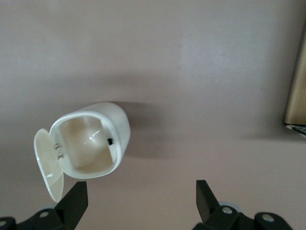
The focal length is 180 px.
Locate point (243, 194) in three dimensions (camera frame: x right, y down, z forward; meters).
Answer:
(0.243, 0.218, 0.502)

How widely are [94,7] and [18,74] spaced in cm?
25.0

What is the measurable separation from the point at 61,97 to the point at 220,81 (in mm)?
389

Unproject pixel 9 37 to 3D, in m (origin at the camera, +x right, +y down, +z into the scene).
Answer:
(-0.343, -0.182, 0.429)

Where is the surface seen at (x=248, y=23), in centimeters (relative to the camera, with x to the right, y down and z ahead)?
(19.9, -19.7, 39.0)

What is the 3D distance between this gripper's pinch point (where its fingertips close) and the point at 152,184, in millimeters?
381

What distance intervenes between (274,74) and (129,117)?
1.152 feet

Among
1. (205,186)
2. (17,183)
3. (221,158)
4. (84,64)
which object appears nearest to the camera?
(205,186)

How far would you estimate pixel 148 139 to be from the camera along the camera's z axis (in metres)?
0.475

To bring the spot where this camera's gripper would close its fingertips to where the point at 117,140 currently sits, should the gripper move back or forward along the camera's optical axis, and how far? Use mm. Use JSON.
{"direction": "forward", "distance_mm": 184}

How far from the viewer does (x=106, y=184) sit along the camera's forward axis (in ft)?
1.705

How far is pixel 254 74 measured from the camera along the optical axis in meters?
0.416

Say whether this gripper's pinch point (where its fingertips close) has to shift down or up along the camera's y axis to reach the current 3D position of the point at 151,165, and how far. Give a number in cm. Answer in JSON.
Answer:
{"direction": "down", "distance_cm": 8.3}

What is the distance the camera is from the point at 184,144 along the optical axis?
0.473 metres

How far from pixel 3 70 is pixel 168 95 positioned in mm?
413

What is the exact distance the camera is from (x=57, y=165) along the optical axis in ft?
1.103

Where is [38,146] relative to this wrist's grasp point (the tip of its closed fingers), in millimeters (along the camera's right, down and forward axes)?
(-175, -4, 136)

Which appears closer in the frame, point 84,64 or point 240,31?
point 240,31

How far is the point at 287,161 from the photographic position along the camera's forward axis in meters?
0.467

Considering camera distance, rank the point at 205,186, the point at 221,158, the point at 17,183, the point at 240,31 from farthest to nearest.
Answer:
the point at 17,183 → the point at 221,158 → the point at 240,31 → the point at 205,186

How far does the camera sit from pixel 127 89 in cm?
44.4

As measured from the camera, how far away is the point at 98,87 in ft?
1.467

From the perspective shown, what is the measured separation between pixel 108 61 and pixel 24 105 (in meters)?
0.252

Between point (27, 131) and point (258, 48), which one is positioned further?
point (27, 131)

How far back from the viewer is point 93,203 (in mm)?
541

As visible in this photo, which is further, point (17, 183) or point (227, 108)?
point (17, 183)

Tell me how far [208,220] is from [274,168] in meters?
0.490
